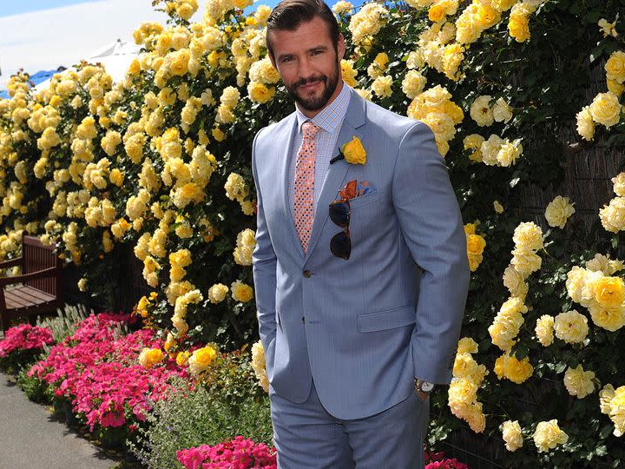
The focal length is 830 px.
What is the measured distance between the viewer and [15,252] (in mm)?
9374

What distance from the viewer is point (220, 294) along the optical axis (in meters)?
5.05

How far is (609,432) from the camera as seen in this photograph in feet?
9.61

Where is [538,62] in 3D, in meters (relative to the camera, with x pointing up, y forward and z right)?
(0.64, 3.05, 0.84)

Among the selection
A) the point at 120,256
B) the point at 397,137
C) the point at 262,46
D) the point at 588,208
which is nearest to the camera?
the point at 397,137

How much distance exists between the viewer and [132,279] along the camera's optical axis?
7.22m

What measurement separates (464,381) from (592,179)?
978 mm

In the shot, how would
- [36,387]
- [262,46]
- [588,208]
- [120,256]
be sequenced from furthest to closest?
[120,256]
[36,387]
[262,46]
[588,208]

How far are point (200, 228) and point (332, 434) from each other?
9.84 feet

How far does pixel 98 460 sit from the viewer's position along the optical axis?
4.82m

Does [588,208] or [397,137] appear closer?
[397,137]

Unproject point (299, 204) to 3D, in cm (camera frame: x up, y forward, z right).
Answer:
(9, 244, -4)

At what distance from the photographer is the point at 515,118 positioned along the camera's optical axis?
3.14m

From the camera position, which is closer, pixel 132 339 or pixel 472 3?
pixel 472 3

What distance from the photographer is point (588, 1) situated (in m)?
2.82

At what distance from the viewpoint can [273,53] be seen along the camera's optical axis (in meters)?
2.36

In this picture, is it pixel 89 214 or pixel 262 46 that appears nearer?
pixel 262 46

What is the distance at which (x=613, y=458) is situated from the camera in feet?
9.70

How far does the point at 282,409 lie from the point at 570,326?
1.11 metres

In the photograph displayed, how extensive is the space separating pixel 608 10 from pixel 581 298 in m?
0.98

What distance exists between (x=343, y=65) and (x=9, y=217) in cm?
683

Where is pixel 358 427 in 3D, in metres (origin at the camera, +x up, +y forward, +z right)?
(-0.55, 2.35, 0.13)

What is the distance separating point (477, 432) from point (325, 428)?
53.2 inches
